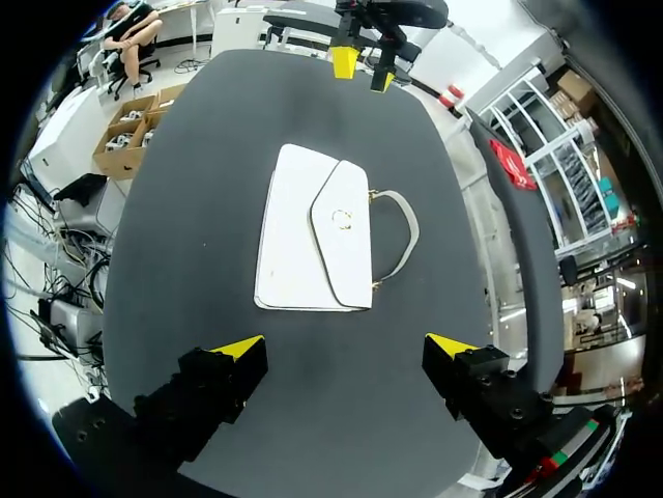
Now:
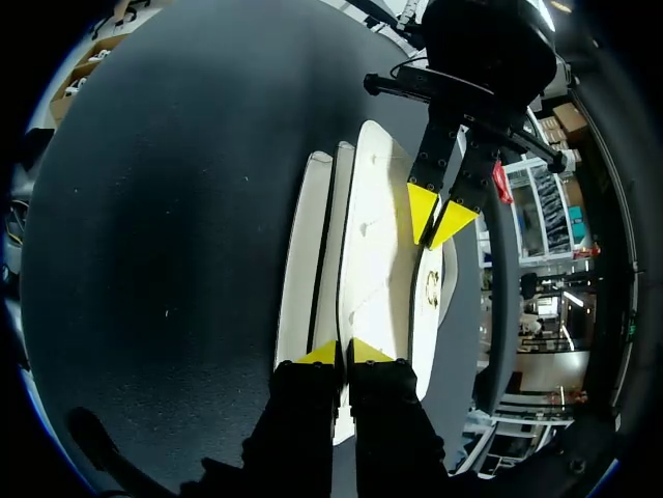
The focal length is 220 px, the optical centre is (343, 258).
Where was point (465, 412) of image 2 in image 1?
hidden
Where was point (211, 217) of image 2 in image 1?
[229, 203]
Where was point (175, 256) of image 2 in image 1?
[211, 220]
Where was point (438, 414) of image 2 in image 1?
hidden
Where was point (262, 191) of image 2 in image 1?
[255, 190]
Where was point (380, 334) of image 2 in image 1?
[300, 242]
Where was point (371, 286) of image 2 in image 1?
[292, 216]
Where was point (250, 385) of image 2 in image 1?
[240, 286]
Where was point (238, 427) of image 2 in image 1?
[228, 314]
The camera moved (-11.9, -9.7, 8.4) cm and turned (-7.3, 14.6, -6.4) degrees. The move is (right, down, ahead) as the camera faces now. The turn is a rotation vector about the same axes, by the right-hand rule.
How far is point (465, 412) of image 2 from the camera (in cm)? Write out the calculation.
Match in image 1: hidden, so can't triangulate
Depth by eye ≈ 37.9 cm
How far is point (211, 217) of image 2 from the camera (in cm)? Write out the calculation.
Match in image 1: (229, 203)
Lens distortion: too large to triangulate
Depth by eye ≈ 11.9 cm
